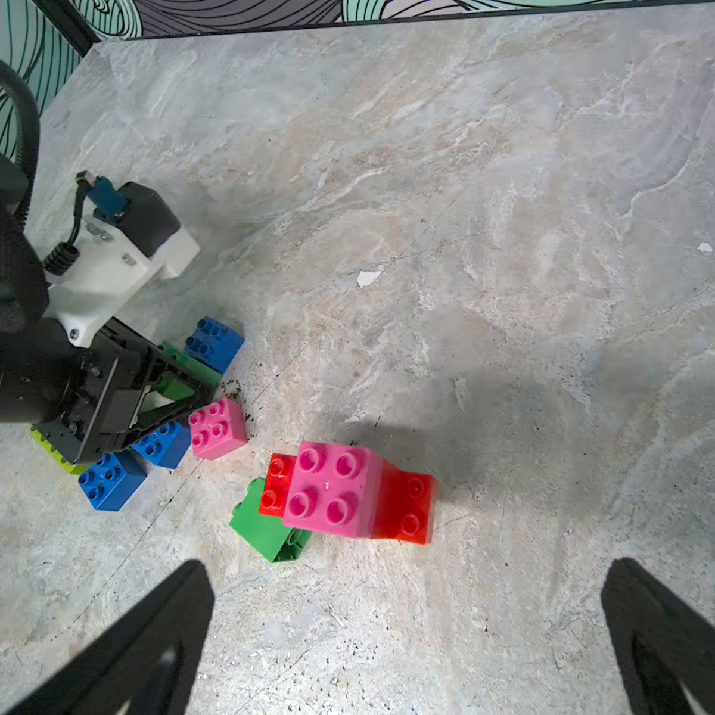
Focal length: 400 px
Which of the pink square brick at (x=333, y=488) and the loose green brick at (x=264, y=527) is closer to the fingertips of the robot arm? pink square brick
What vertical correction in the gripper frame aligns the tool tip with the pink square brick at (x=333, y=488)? 2.9 cm down
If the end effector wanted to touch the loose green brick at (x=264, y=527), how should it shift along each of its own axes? 8.3 cm left, 10.9 cm down and 11.1 cm forward
